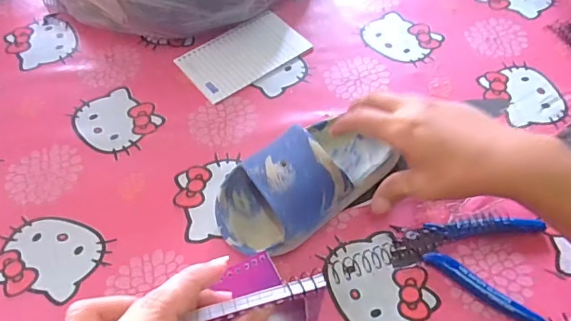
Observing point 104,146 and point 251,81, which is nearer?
point 104,146

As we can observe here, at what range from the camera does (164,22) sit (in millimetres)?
492

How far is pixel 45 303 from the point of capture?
0.362 metres

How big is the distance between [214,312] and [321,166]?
162mm

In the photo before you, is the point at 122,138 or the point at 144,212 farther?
the point at 122,138

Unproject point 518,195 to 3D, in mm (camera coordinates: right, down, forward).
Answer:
(148, 22, 297)

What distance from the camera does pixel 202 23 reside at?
19.61 inches

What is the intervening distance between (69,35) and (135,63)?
96 millimetres

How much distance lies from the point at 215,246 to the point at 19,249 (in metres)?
0.163

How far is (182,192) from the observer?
0.416m

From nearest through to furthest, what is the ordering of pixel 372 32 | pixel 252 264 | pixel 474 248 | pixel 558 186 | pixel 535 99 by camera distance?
1. pixel 558 186
2. pixel 252 264
3. pixel 474 248
4. pixel 535 99
5. pixel 372 32

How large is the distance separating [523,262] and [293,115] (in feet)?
0.782

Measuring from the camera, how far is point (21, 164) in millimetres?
439

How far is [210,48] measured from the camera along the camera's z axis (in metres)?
0.517

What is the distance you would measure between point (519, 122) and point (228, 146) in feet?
0.918

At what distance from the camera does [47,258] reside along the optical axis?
383mm

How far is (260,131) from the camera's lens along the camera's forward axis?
17.80 inches

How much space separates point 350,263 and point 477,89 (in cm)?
23.6

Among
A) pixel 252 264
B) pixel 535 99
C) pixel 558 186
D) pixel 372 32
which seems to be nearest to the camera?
pixel 558 186

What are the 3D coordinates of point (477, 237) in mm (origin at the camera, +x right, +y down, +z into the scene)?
(157, 63, 384)

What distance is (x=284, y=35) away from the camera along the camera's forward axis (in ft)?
1.727

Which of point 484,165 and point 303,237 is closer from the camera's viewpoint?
point 484,165

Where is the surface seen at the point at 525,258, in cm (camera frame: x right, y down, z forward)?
(19.0, 7.8, 37.2)
